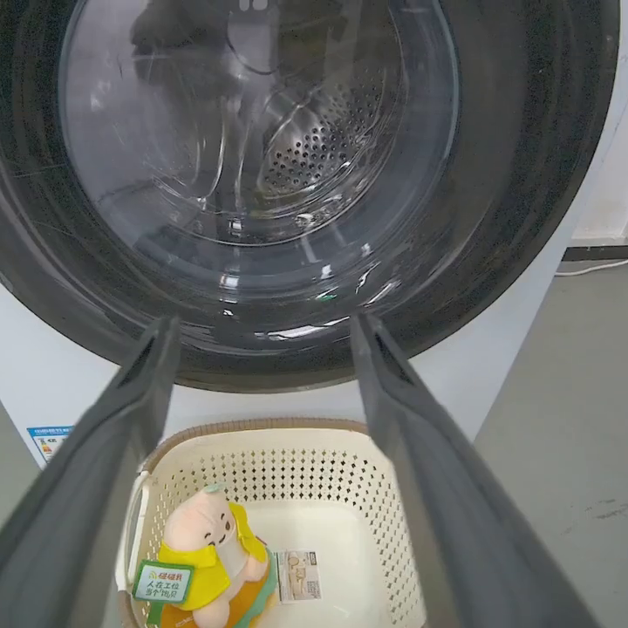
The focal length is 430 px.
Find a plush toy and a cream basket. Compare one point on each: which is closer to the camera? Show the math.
Plush toy: at (211, 542), depth: about 41.2 cm
Cream basket: at (300, 467), depth: about 54.6 cm
Compare the depths: 41.2 < 54.6
Closer to the camera: plush toy
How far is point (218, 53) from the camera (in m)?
0.328
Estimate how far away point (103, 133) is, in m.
0.338
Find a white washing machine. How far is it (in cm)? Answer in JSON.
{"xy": [262, 167], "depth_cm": 39.2}
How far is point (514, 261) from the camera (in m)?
0.351
